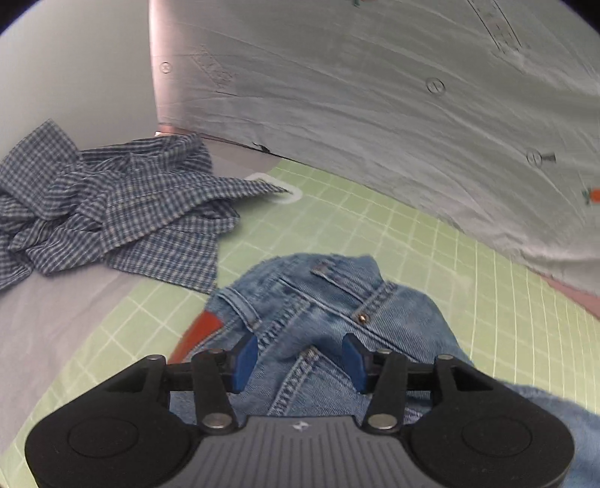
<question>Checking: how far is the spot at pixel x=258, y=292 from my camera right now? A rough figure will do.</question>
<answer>9in.</answer>
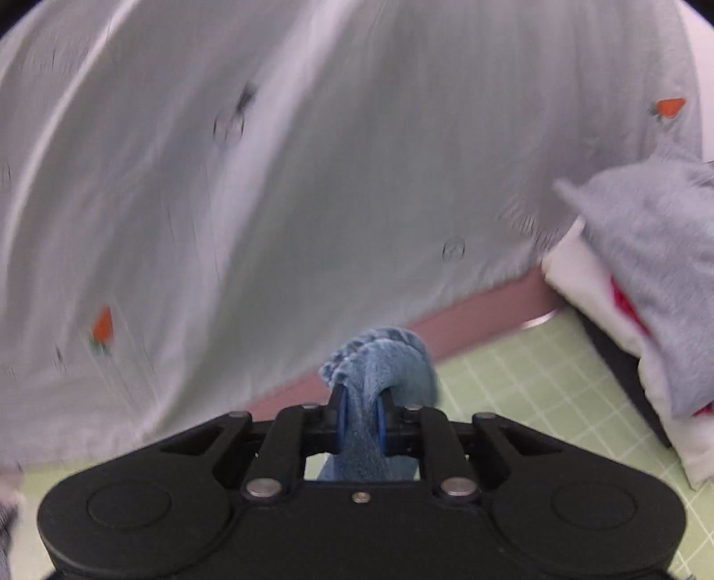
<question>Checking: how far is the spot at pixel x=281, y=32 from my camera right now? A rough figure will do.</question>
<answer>8in.</answer>
